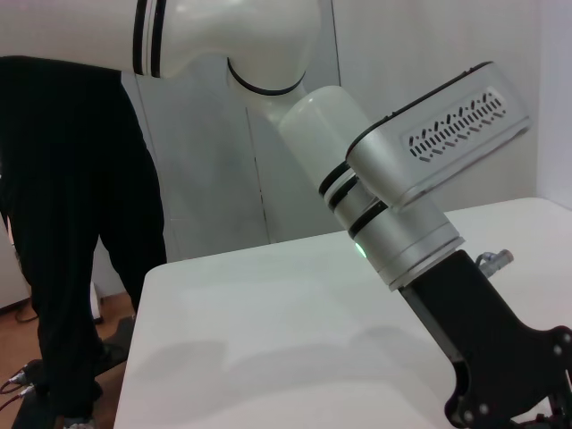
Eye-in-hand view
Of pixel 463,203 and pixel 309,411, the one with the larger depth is pixel 463,203.
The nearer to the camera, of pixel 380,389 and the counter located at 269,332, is pixel 380,389.
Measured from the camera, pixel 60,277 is 1.33 meters away.
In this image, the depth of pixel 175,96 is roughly 1.76 meters.
